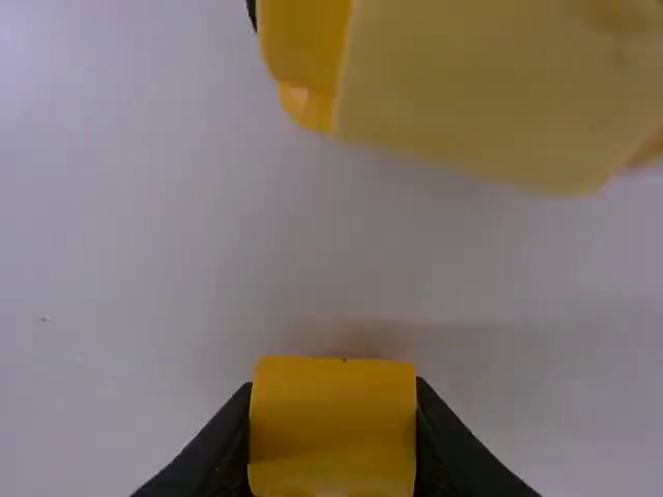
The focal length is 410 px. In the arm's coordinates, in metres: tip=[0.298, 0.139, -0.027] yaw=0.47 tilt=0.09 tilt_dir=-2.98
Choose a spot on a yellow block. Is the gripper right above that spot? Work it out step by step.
Yellow block: at (335, 421)
Going straight down, the gripper lands at: (335, 402)
Offset right in the picture ≈ 0.001 m
Offset up in the picture ≈ 0.009 m (measured in the arm's xy plane; from this camera angle, the point appears below the landing spot)
Picture right, in the arm's axes = (cos(yaw), sin(yaw)) = (cos(0.47), sin(0.47)) = (0.892, 0.453)
Picture up, in the arm's axes = (-sin(yaw), cos(yaw)) = (-0.453, 0.892)
Move = offset right × picture right + offset up × picture up = 0.001 × (0.892, 0.453) + 0.009 × (-0.453, 0.892) = (-0.003, 0.008) m
New position = tip + move = (0.298, 0.139) + (-0.003, 0.008) = (0.295, 0.147) m
Distance to move = √((-0.003)² + 0.008²) = 0.009 m
Lined up (within 0.02 m)? 0.009 < 0.02, so yes
